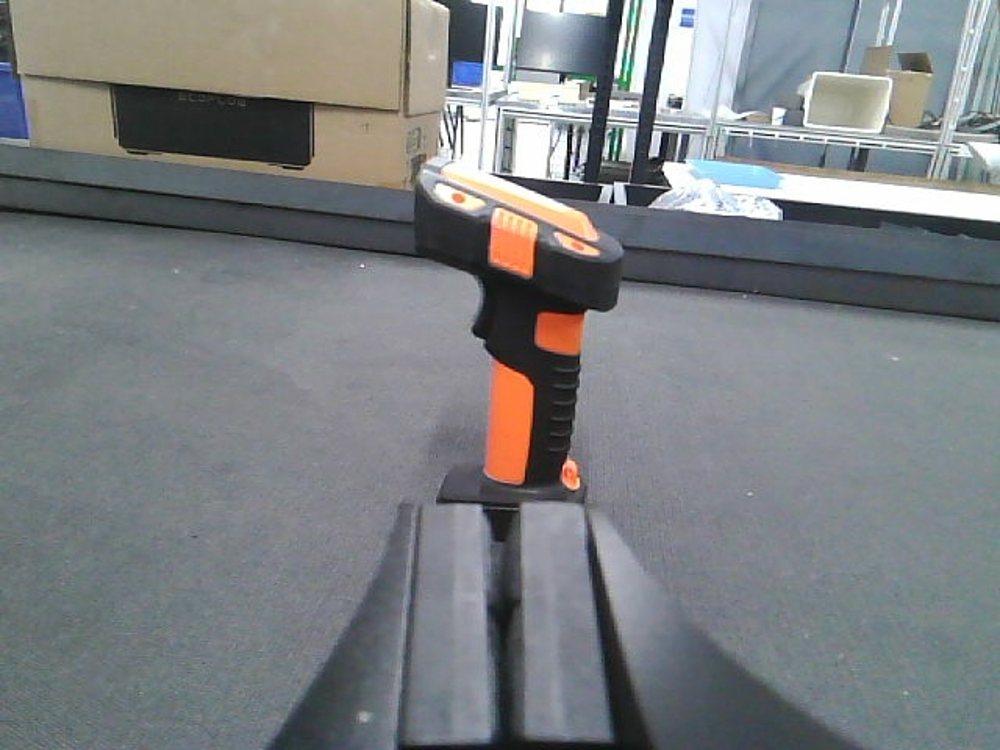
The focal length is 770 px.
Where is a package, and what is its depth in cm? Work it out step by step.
Location: (289, 139)
Edge pixels: (225, 167), (231, 95)
Size in the image = √((231 − 225)² + (167 − 95)²) = 72 px
Physical size ≈ 8.7 cm
Distance from the camera = focal length × physical size / size in the image = 770 × 8.7 / 72 = 93.0 cm
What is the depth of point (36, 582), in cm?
35.3
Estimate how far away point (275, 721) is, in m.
0.292
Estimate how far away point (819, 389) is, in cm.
63.9
